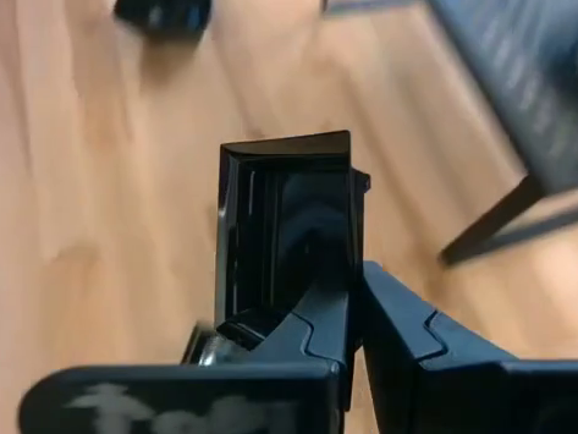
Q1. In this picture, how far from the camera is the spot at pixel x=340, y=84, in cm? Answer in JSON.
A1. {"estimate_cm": 40.6}

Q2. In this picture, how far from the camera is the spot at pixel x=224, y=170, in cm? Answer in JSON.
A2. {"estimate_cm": 12.9}

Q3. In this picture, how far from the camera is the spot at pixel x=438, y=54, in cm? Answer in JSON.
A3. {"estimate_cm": 42.7}

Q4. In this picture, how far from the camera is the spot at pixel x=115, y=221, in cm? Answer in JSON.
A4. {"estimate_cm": 34.2}

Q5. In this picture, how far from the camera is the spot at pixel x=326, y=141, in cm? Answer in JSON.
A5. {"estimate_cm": 10.6}

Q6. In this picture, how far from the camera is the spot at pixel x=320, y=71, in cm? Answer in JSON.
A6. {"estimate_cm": 41.1}

